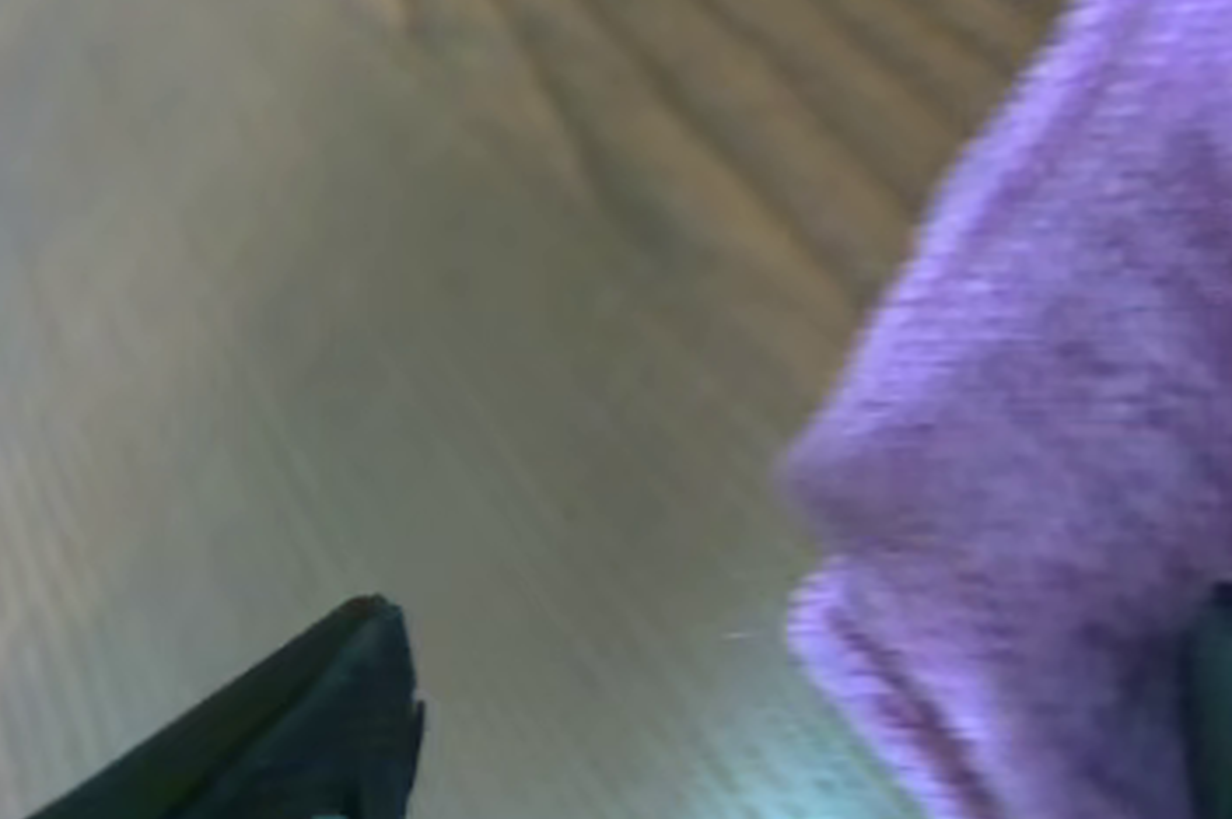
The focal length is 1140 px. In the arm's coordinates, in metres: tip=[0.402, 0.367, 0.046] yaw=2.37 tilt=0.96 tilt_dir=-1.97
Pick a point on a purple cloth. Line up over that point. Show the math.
Purple cloth: pixel (1219, 274)
Going straight down, the gripper lands at: (976, 718)
Gap right in the image ≈ 0.039 m
Gap up in the image ≈ 0.033 m
Image right, in the arm's axes = (cos(yaw), sin(yaw)) = (cos(2.37), sin(2.37)) = (-0.717, 0.697)
Image up, in the arm's axes = (-sin(yaw), cos(yaw)) = (-0.697, -0.717)
Move = gap right × image right + gap up × image up = 0.039 × (-0.717, 0.697) + 0.033 × (-0.697, -0.717) = (-0.051, 0.004) m
Goal = tip + move = (0.402, 0.367) + (-0.051, 0.004) = (0.351, 0.371) m
Length of the move = √((-0.051)² + 0.004²) = 0.051 m
Lined up before moving (within 0.02 m)? 0.051 ≥ 0.02, so no
